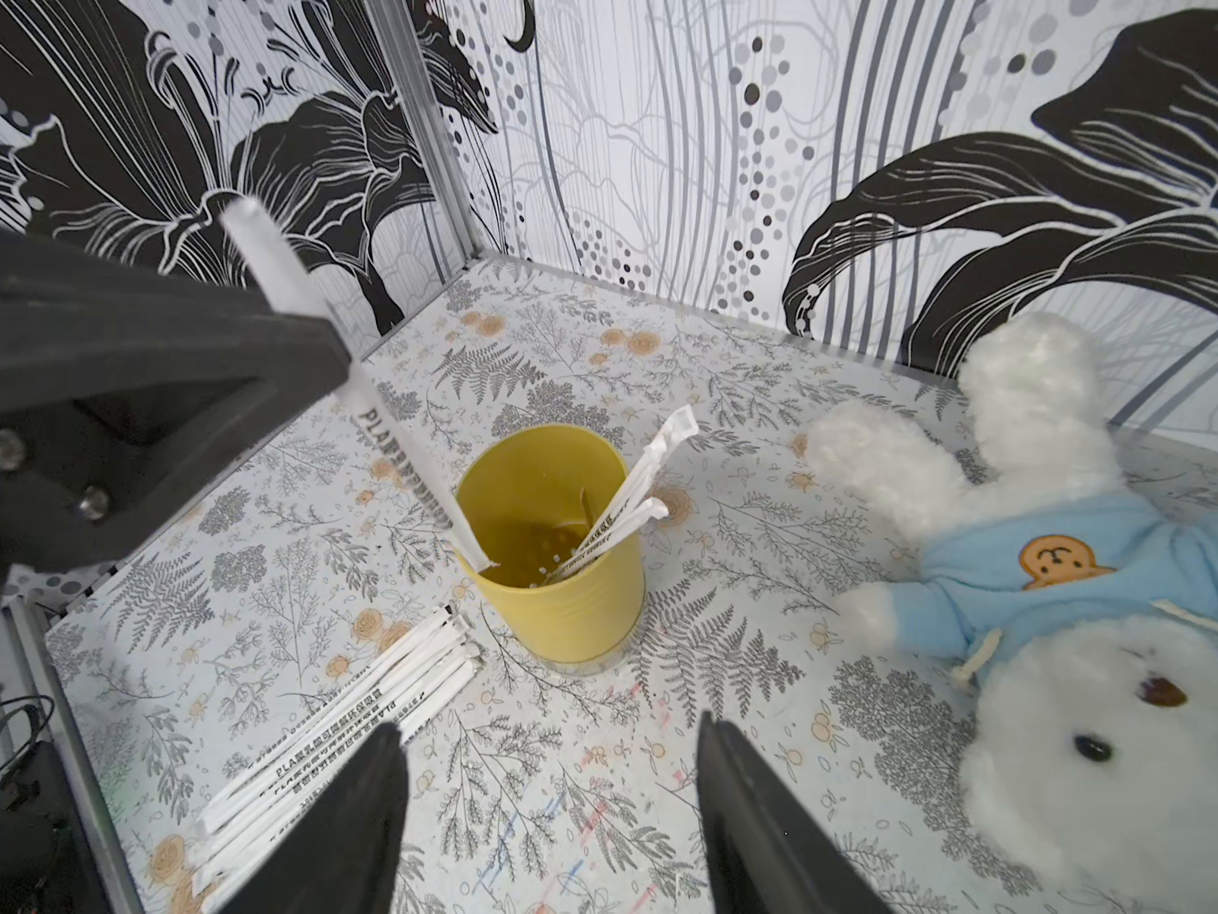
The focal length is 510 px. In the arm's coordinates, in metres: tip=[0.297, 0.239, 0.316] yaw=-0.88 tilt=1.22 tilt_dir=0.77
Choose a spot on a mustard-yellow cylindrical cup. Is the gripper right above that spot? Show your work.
Mustard-yellow cylindrical cup: pixel (566, 609)
Where the gripper would land: (659, 902)
Gap right in the image ≈ -0.029 m
Gap up in the image ≈ 0.114 m
Image right, in the arm's axes = (cos(yaw), sin(yaw)) = (cos(-0.88), sin(-0.88)) = (0.637, -0.771)
Image up, in the arm's axes = (-sin(yaw), cos(yaw)) = (0.771, 0.637)
Move = gap right · image right + gap up · image up = -0.029 · (0.637, -0.771) + 0.114 · (0.771, 0.637) = (0.069, 0.095) m
Goal = tip + move = (0.297, 0.239) + (0.069, 0.095) = (0.366, 0.334) m
Length of the move = √(0.069² + 0.095²) = 0.117 m
Lined up (within 0.02 m)? 0.117 ≥ 0.02, so no
